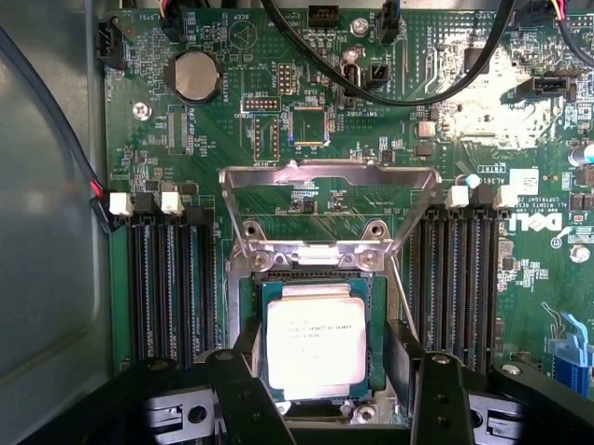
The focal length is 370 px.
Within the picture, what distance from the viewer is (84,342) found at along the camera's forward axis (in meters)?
0.149

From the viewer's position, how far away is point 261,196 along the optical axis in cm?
16.4

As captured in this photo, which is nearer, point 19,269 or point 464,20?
point 19,269

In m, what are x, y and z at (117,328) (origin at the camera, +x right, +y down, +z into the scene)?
(-0.081, 0.048, 0.165)

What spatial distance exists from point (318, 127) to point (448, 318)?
0.104 meters

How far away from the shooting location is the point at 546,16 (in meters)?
0.152

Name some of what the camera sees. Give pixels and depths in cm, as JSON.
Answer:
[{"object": "cpu", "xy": [317, 349], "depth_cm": 15.8}]

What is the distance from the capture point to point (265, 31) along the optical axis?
6.32 inches

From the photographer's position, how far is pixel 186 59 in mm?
156

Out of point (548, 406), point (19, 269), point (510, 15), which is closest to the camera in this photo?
point (548, 406)

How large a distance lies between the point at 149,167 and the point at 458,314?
0.153 meters

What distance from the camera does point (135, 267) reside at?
161 mm

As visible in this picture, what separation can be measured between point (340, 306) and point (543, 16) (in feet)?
0.489

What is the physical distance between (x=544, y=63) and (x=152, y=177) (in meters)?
0.182

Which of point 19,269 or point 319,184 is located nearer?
point 19,269

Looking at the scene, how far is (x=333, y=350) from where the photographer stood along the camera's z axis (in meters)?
0.159

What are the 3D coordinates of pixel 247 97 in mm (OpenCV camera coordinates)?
(-22, -55, 162)

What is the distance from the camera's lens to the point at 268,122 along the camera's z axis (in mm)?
162
